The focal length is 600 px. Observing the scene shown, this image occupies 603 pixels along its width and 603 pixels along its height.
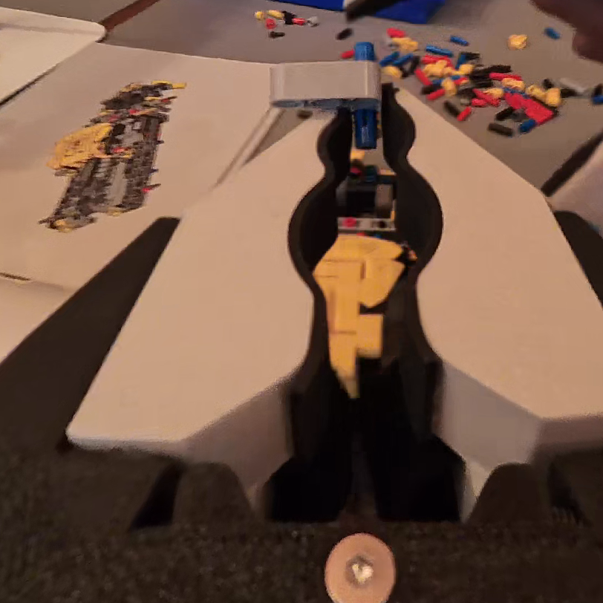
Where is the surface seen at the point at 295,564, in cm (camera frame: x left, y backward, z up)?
(0.0, -5.8, -2.1)

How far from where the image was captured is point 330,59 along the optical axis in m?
0.455

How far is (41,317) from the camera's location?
0.257 meters

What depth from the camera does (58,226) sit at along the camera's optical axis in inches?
13.47

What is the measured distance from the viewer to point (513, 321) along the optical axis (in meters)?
0.077

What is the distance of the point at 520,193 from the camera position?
0.311ft

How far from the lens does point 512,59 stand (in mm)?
438

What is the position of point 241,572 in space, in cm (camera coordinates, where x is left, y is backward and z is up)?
(0.4, -5.8, -2.1)

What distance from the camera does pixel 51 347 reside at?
81mm

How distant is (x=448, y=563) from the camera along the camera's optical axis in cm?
5.6

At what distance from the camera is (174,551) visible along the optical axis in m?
0.059
